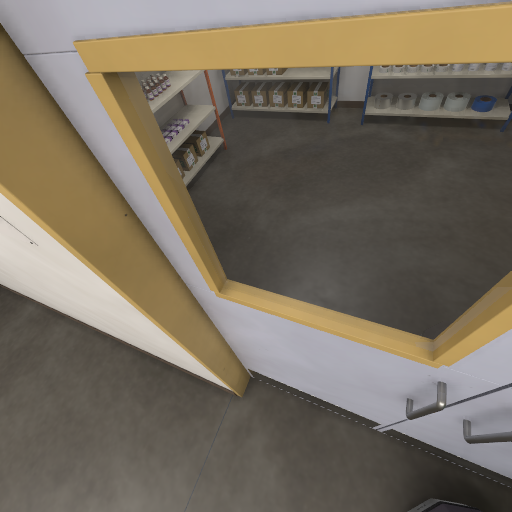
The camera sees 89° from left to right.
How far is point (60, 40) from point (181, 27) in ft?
0.56

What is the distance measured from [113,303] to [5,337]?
232.6cm

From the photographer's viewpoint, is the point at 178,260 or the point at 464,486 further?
the point at 464,486

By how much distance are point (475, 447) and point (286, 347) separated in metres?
0.79

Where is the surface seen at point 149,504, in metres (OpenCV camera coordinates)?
(-0.585, 1.366, 1.430)

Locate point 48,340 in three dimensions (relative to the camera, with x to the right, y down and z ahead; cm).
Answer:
(-171.6, 69.9, 215.2)

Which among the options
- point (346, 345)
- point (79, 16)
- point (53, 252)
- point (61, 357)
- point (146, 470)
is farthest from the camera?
point (61, 357)

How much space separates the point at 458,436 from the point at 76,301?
5.142ft

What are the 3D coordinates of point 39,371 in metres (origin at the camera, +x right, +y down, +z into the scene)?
(-1.663, 0.887, 1.999)

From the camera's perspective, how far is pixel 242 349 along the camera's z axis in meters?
1.19

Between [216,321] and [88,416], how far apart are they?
1.50 metres

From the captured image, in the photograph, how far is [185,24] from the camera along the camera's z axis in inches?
9.15

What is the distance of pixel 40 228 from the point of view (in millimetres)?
453

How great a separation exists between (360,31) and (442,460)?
6.302 feet

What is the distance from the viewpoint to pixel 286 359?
40.06 inches

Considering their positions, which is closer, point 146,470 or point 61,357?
point 146,470

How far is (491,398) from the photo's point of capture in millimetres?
580

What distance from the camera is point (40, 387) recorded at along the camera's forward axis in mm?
1922

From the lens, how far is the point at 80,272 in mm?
612

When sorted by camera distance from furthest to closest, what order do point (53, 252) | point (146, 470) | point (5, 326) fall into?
point (5, 326) > point (146, 470) > point (53, 252)

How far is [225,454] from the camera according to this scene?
151.3 centimetres

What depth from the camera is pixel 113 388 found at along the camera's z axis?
183.7 cm
